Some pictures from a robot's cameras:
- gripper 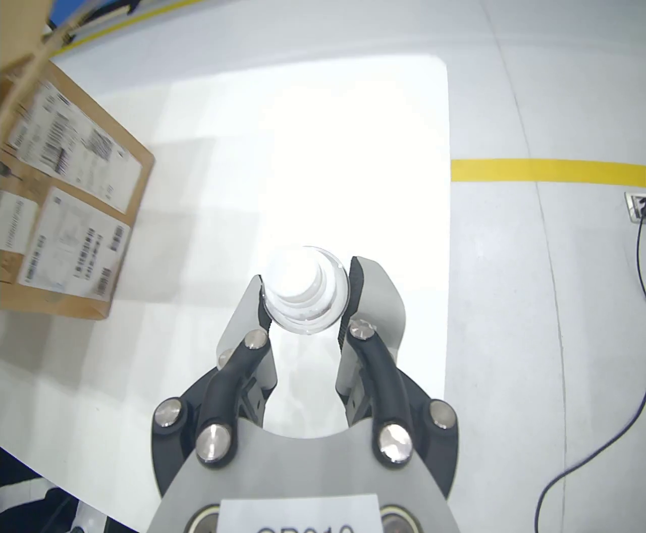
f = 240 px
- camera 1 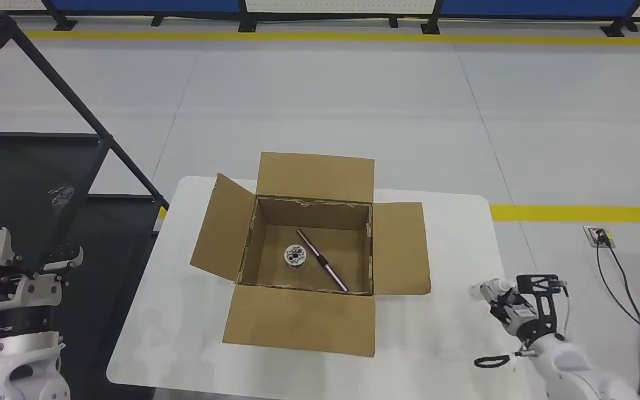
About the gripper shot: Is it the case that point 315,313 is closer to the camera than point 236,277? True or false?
true
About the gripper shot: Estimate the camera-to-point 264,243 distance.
about 28.0 cm
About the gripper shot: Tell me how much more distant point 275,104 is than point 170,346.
about 6.4 cm
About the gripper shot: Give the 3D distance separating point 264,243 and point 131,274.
about 18.0 cm
